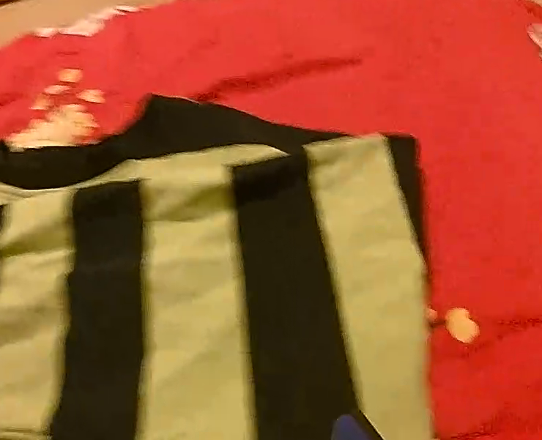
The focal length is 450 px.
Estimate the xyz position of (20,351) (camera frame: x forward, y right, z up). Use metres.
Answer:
(0.178, -0.115, -0.060)

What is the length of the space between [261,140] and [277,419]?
15.9cm

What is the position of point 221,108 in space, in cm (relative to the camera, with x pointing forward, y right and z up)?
(27.2, -2.8, 6.9)

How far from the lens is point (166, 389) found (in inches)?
6.55

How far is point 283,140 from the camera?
0.259 metres

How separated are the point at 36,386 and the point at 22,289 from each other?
0.054 m

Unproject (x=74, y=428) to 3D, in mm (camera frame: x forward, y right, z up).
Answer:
(154, -77, -84)

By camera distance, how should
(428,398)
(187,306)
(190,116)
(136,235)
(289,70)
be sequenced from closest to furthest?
(428,398)
(187,306)
(136,235)
(190,116)
(289,70)

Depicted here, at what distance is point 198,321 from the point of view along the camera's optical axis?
7.40 inches

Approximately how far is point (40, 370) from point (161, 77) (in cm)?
24.0

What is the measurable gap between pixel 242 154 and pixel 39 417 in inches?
6.80

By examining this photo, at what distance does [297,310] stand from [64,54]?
0.348m

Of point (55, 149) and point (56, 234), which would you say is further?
point (55, 149)

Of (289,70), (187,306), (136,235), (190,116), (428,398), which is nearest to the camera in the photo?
(428,398)

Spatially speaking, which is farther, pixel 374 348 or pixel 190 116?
pixel 190 116

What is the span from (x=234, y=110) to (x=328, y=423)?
192mm

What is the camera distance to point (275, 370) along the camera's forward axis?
170mm

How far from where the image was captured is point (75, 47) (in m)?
0.389

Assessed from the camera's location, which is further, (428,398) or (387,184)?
(387,184)

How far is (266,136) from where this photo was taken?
263 mm

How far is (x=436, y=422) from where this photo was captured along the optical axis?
0.519 ft

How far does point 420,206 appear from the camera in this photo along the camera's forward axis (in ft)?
0.720

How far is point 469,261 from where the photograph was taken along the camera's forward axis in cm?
20.7
